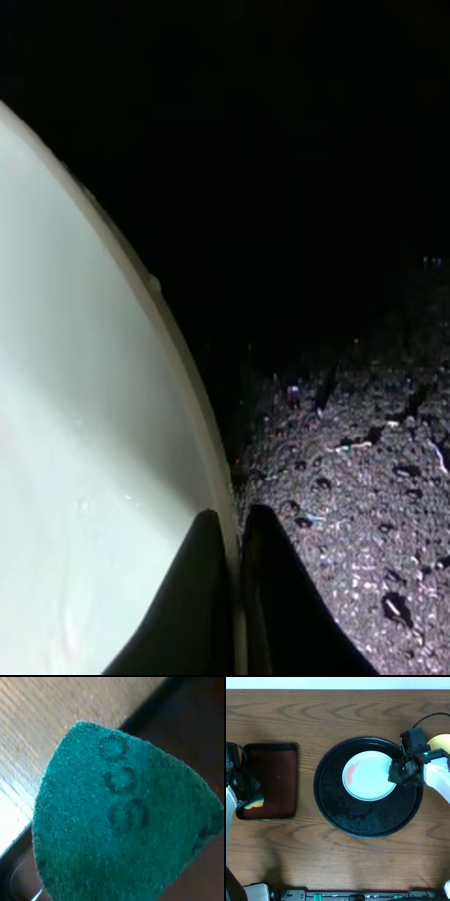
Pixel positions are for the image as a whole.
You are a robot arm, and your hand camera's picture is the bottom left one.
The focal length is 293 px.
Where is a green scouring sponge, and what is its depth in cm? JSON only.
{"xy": [121, 834], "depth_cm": 7.7}
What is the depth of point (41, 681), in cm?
18.0
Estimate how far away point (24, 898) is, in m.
0.195
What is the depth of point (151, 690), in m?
0.184
